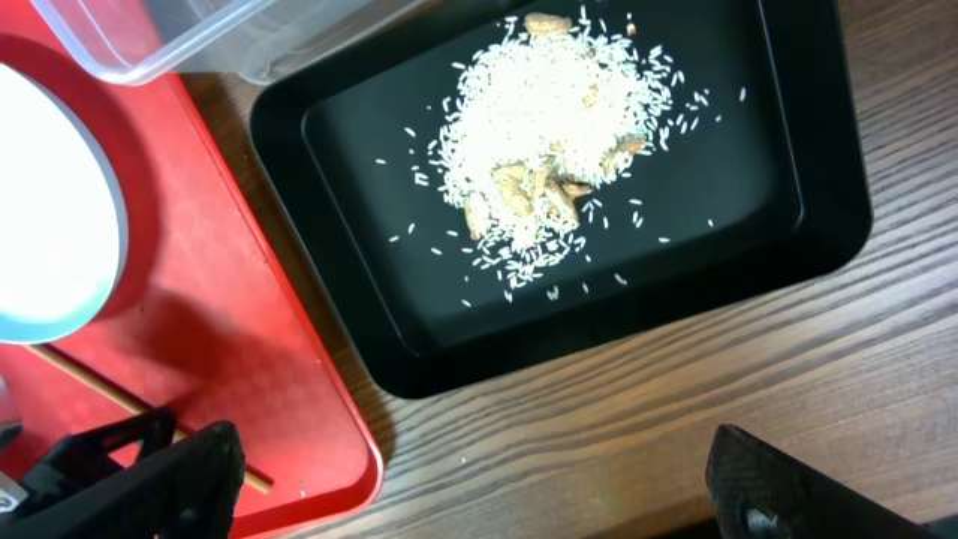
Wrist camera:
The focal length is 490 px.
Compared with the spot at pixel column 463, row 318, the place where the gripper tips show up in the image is lower.
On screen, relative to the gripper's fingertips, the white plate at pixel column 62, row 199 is higher.
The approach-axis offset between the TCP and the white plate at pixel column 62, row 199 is 0.22 m.
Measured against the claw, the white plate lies left.
